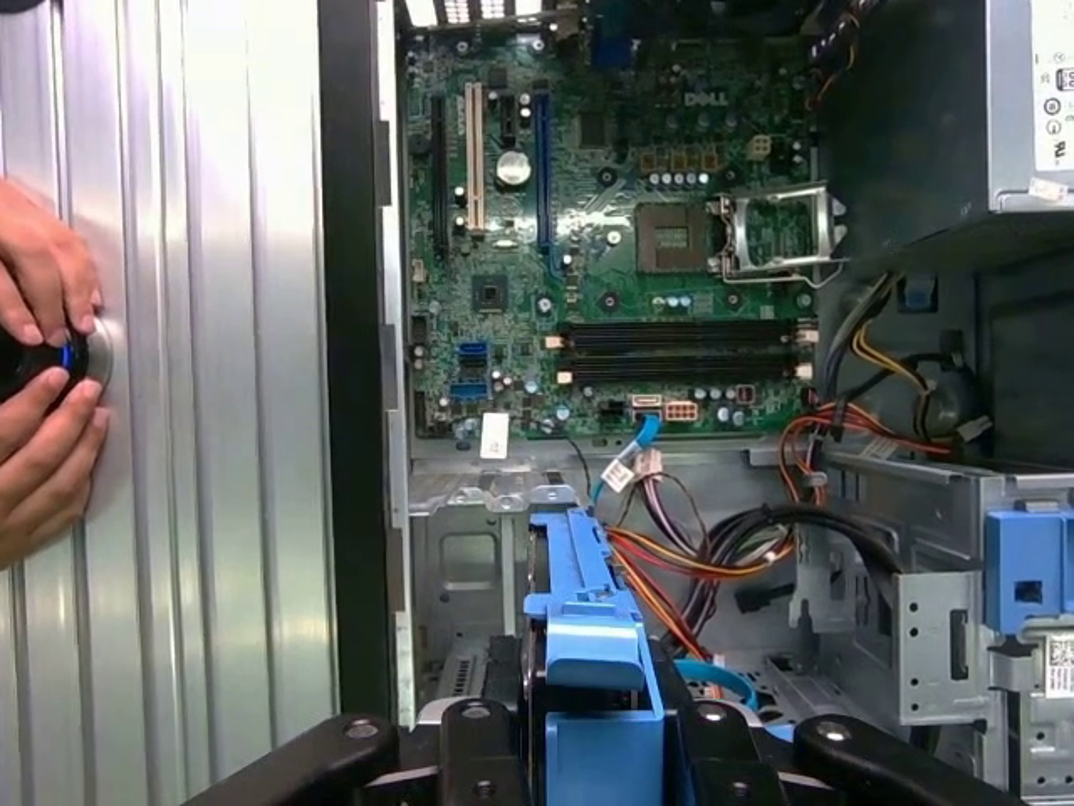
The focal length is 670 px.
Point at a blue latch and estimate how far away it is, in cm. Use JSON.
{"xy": [1027, 544], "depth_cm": 25.1}
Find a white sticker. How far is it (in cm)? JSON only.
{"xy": [494, 420], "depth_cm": 34.6}
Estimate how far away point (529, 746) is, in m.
0.122
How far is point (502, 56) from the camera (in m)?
0.395
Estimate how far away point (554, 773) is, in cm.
11.2
